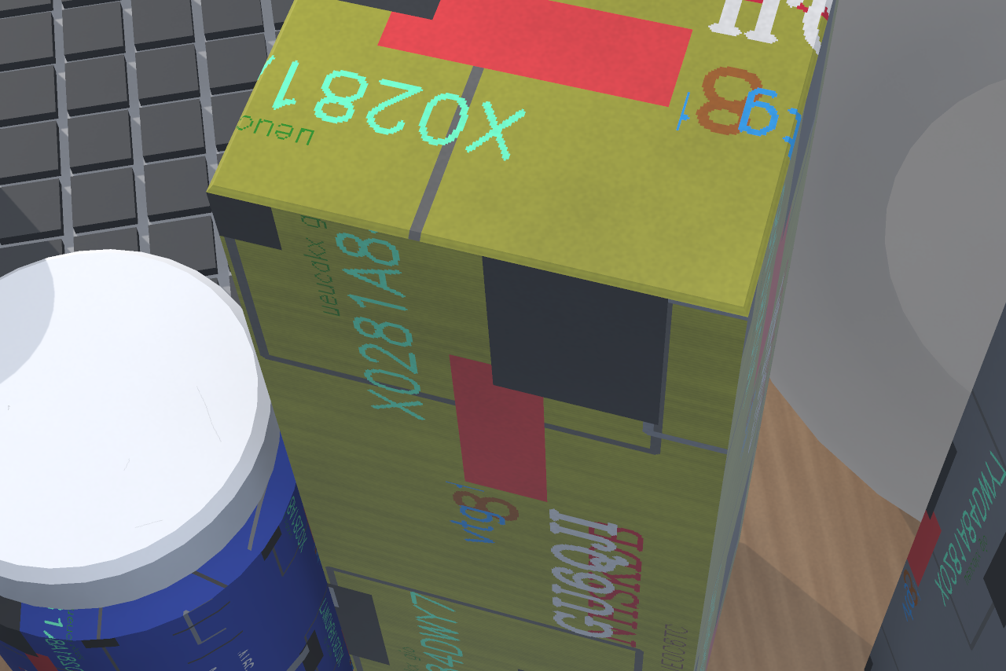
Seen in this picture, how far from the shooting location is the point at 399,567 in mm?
325

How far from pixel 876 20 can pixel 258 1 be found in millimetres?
168

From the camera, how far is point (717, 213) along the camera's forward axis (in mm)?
226

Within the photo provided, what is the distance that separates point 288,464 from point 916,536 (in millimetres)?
120

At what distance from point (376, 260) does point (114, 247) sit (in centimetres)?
23.6

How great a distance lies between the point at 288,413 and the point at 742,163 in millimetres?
89

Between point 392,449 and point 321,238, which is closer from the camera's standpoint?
point 321,238

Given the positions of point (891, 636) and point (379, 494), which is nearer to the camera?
point (379, 494)

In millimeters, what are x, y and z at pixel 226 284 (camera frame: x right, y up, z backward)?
(-69, 13, -452)

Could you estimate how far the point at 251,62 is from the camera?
484mm

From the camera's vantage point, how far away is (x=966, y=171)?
473 mm

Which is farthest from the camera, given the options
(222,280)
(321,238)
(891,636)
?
(222,280)

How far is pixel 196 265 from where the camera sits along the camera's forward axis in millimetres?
452

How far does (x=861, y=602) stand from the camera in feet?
1.37

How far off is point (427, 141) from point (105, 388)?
0.346 feet

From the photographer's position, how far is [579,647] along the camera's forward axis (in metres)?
0.33

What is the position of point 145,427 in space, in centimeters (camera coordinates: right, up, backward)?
(-6.1, -1.6, -31.0)

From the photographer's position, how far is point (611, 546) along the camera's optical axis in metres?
0.29

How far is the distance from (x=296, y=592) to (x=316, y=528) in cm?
3.0

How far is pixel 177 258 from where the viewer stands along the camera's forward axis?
0.45 metres

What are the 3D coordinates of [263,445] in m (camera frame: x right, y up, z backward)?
(-0.041, -0.019, -0.310)

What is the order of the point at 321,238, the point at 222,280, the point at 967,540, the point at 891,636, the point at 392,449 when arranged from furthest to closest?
1. the point at 222,280
2. the point at 891,636
3. the point at 967,540
4. the point at 392,449
5. the point at 321,238

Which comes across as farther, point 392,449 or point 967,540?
point 967,540
